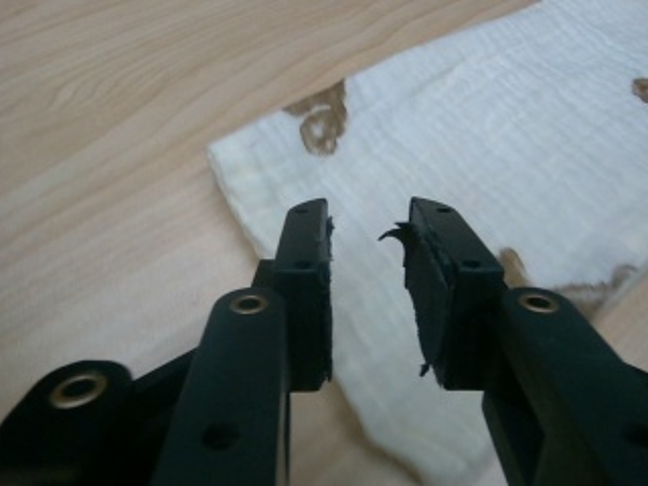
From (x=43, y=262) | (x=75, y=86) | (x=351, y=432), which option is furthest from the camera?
(x=75, y=86)

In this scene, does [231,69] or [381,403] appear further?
[231,69]

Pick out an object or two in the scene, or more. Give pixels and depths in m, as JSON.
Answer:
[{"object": "cloth", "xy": [535, 173], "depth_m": 0.194}]

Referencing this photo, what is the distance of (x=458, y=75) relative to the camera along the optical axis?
8.91 inches

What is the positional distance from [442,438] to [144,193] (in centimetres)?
14.3

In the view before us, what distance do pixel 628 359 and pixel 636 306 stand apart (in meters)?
0.023

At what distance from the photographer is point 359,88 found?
21.7cm

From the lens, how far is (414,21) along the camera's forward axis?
249 millimetres

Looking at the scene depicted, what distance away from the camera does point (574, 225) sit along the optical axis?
7.08 inches

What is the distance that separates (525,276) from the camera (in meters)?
0.166

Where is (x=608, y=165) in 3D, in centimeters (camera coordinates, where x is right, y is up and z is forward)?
(13.2, 3.6, 19.9)

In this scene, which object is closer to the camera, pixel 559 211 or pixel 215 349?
pixel 215 349

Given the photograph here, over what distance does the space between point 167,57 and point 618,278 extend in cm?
22.9

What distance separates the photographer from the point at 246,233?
0.171 metres

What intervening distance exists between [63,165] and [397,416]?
16.5cm

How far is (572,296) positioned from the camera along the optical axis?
0.533 feet

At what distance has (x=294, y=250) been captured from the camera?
0.087m

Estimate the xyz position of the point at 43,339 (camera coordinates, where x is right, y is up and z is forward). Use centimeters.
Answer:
(-9.3, -3.2, 14.7)
